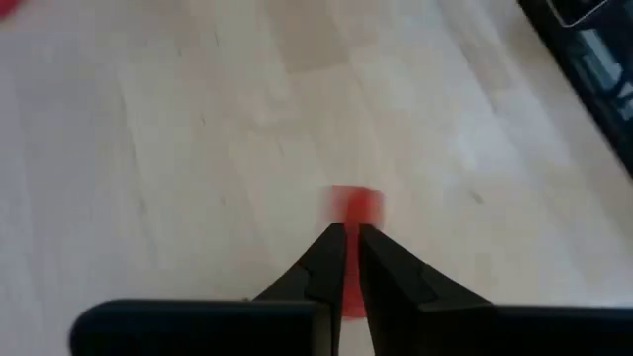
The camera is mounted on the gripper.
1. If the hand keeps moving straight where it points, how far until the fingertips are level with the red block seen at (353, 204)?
About 2.8 inches.
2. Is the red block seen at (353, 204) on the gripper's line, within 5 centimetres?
Yes.
